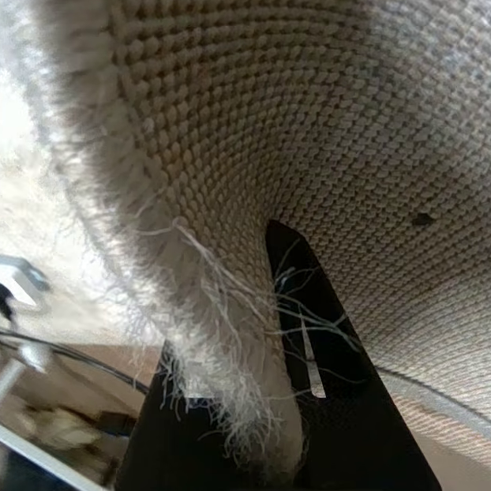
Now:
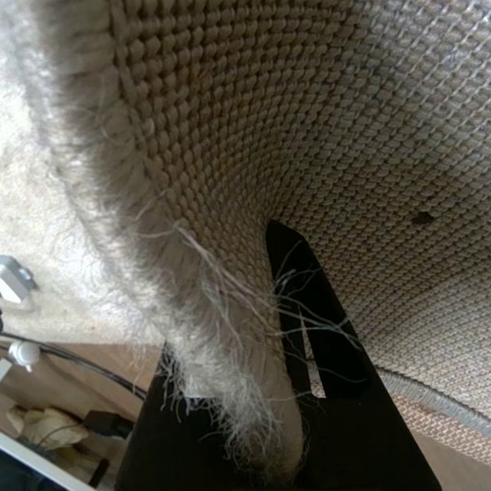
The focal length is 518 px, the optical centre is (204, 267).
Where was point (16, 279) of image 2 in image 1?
[29, 280]
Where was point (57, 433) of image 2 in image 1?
[69, 434]
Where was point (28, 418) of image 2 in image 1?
[40, 419]
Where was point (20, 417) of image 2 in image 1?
[32, 418]
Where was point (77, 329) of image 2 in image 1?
[88, 330]
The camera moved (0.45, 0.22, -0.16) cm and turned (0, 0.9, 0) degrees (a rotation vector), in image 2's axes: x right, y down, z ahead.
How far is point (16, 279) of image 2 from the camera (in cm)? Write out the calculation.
Match in image 1: (29, 280)
Lens distortion: small
With the camera's turn undone = (29, 280) rotated by (0, -0.9, 0) degrees = (20, 280)
Disparity in x = 20 - 16 = 4 px, too small to triangulate
Estimated depth ≈ 66.6 cm
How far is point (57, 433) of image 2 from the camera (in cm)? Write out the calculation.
Match in image 1: (69, 434)
Lens distortion: small
With the camera's turn undone = (69, 434) rotated by (0, -0.9, 0) degrees = (60, 435)
Disparity in x = 60 - 57 = 3 px, too small to triangulate
Estimated depth ≈ 128.1 cm
